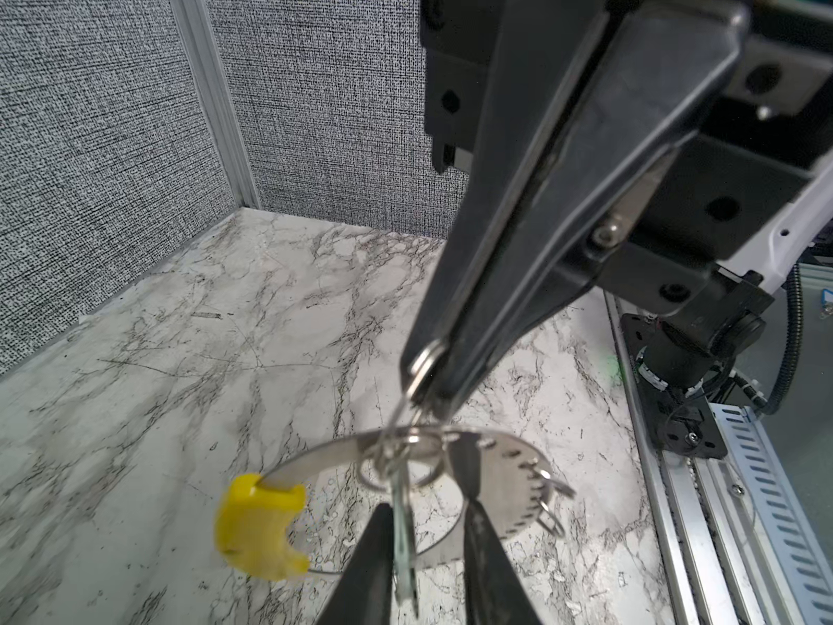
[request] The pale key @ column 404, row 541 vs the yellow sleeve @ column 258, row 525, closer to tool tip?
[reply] the pale key
